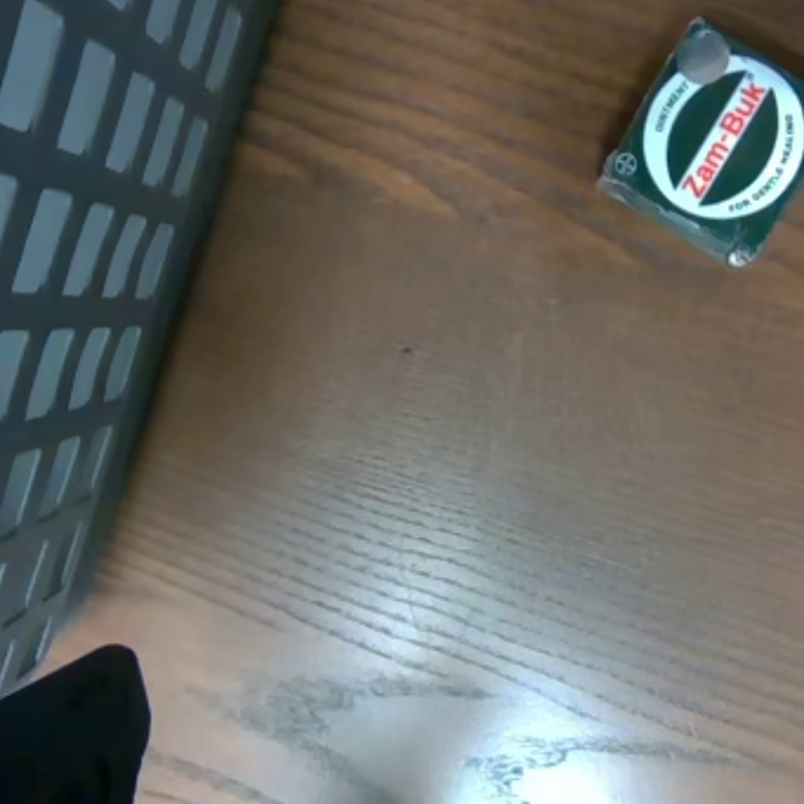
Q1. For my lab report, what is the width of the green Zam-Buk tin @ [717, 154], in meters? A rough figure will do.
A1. I'd say 0.06 meters.

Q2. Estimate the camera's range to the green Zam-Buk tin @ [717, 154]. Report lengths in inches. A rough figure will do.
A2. 10 inches from the camera.

